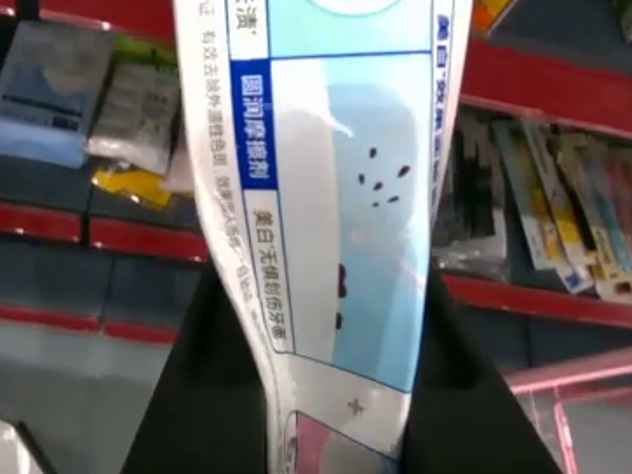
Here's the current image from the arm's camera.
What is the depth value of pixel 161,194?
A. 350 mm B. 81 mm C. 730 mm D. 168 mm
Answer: C
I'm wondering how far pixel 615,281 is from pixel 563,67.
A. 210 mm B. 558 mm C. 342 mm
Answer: B
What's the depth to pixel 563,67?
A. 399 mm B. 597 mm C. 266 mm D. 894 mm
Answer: A
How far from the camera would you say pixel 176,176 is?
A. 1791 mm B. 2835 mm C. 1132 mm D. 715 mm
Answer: D
